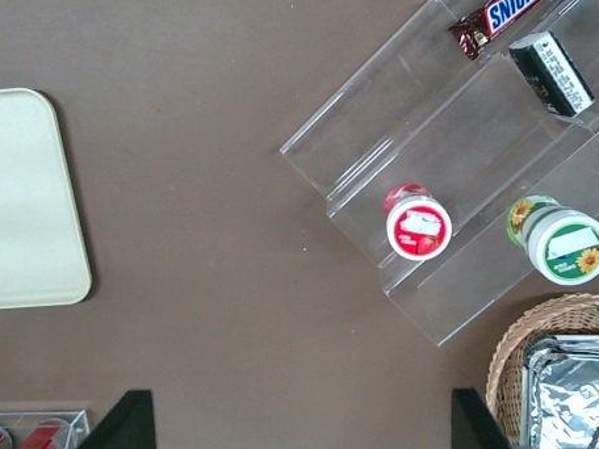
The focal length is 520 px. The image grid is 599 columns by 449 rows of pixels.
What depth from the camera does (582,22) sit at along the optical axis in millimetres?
521

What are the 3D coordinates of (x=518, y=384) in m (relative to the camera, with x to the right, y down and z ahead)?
(0.267, 0.195, 0.624)

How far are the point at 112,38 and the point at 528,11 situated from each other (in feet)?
1.423

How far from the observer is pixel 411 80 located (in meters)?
0.557

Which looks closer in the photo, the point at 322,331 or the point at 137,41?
the point at 137,41

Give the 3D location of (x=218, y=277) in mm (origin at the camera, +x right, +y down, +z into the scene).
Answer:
(-98, 65, 646)

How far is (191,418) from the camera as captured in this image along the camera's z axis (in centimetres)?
70.9

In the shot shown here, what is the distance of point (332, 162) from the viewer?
1.940 ft

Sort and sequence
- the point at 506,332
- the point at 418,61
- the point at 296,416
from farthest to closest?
the point at 296,416 > the point at 506,332 > the point at 418,61

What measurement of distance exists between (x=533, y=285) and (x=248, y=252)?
1.138 feet

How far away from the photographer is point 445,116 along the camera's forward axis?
0.563m

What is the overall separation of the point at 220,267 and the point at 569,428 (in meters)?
0.456

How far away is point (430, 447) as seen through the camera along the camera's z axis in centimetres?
68.6

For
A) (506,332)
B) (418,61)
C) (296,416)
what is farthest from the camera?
(296,416)

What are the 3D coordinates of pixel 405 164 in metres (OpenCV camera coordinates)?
(0.119, -0.067, 0.580)

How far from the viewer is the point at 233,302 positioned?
0.654 meters

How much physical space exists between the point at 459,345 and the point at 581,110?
336mm

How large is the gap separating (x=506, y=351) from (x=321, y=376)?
0.230m

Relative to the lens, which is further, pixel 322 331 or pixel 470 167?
pixel 322 331

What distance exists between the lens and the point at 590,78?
21.10 inches

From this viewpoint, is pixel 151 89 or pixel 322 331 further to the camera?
pixel 322 331

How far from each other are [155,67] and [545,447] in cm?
62.3

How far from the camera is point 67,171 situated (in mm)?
625
